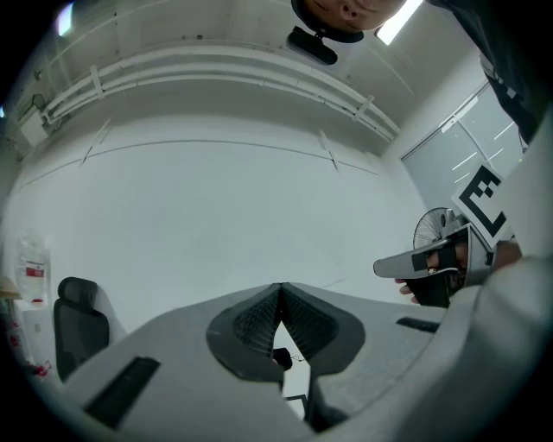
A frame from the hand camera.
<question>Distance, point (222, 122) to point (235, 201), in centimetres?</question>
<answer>91.1 cm</answer>
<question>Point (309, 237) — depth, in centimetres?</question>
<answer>81.7 cm</answer>
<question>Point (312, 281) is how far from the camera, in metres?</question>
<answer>0.709 m</answer>
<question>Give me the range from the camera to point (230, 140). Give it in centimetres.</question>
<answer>94.5 cm</answer>
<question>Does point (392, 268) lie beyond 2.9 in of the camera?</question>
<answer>Yes</answer>
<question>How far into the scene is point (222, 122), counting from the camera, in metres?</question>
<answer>1.026 m</answer>
